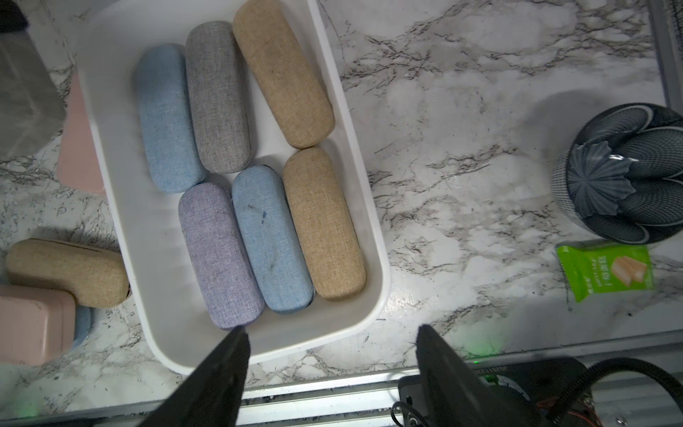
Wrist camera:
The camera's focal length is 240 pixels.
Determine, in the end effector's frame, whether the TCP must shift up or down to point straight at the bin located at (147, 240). The gripper should go down.
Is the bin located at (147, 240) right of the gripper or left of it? The bin located at (147, 240)? left.
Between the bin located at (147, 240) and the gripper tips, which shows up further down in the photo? The gripper tips are further down in the photo.
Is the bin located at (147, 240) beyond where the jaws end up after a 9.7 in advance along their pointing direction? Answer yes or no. No
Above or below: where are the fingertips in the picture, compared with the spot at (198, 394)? The fingertips appear above the spot at (198, 394) in the picture.
